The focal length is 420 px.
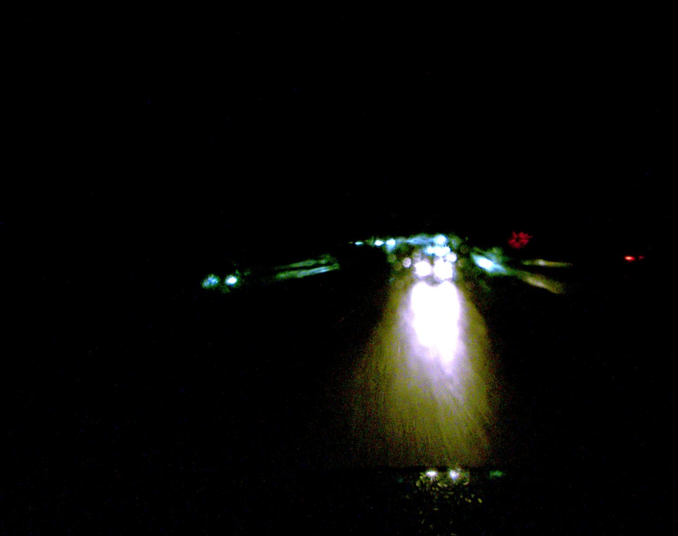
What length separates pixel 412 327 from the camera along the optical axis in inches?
354

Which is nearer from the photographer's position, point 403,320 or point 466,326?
point 466,326

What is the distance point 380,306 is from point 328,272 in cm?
1291

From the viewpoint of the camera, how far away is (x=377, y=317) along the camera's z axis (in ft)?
34.2

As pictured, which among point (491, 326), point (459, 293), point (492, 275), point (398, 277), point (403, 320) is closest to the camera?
point (491, 326)

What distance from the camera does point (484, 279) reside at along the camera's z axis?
1966 cm

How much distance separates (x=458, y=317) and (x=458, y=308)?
1522 mm

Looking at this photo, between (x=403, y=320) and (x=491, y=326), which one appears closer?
(x=491, y=326)

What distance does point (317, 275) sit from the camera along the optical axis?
81.2 feet

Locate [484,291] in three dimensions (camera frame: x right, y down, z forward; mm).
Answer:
(5472, 901, 15532)

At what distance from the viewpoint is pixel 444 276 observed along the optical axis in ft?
72.9

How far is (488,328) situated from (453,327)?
72 centimetres

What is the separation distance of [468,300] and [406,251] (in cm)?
4722

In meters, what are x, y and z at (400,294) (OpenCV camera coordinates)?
(2.23, 0.97, 15.23)

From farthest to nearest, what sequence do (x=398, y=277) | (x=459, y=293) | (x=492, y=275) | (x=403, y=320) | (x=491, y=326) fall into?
(x=398, y=277) > (x=492, y=275) > (x=459, y=293) > (x=403, y=320) > (x=491, y=326)

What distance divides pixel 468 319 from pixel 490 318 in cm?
52

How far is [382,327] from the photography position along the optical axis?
31.2ft

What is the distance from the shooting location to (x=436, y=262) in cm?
2197

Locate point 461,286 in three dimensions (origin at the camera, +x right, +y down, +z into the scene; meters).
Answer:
(5.08, 0.79, 17.21)

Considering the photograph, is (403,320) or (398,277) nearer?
(403,320)

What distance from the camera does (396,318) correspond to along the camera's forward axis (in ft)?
34.0

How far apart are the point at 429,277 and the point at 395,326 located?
13389mm

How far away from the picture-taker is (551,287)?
10872 mm
